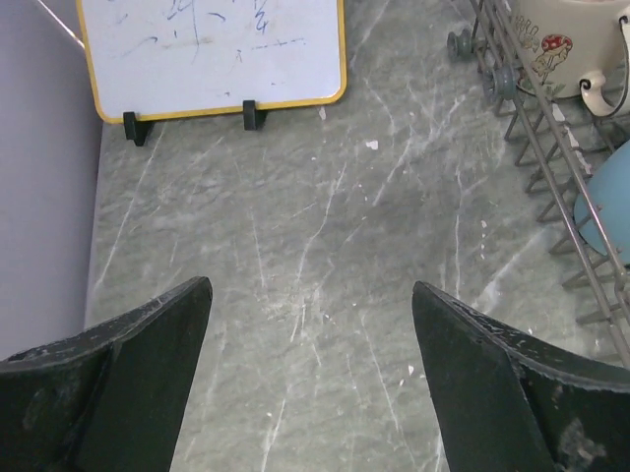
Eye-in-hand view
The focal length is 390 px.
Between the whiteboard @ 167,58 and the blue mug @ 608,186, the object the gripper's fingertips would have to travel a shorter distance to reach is the blue mug.
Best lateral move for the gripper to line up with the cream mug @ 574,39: right.
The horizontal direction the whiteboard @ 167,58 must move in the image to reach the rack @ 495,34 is right.
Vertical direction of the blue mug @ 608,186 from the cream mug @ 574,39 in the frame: down
